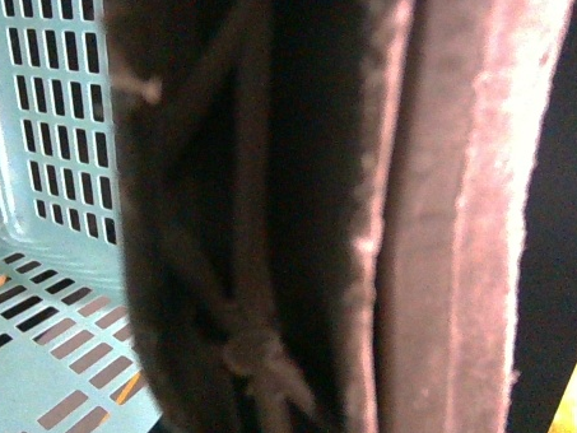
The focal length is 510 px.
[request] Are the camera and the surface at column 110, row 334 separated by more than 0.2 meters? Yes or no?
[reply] yes
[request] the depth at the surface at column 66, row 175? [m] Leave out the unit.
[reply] 0.317
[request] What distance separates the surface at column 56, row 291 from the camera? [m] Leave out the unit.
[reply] 0.308
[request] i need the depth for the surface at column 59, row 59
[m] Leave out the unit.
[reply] 0.288
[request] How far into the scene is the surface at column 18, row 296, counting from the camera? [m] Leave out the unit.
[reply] 0.298
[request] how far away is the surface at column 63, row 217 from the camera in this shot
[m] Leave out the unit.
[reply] 0.329
